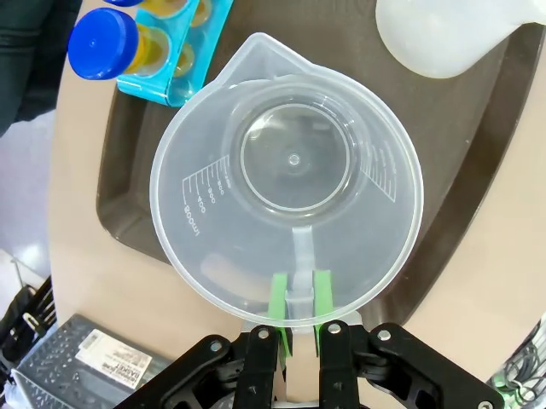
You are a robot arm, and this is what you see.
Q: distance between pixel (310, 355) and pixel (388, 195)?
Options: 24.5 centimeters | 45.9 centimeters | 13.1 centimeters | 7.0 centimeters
24.5 centimeters
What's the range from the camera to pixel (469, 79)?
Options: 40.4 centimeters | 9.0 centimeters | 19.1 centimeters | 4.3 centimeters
19.1 centimeters
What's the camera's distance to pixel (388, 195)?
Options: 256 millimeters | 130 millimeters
130 millimeters
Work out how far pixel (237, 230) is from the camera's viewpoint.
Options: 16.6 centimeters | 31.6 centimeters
16.6 centimeters
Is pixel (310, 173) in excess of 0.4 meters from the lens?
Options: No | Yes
No
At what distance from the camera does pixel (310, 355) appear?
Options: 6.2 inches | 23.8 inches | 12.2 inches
12.2 inches
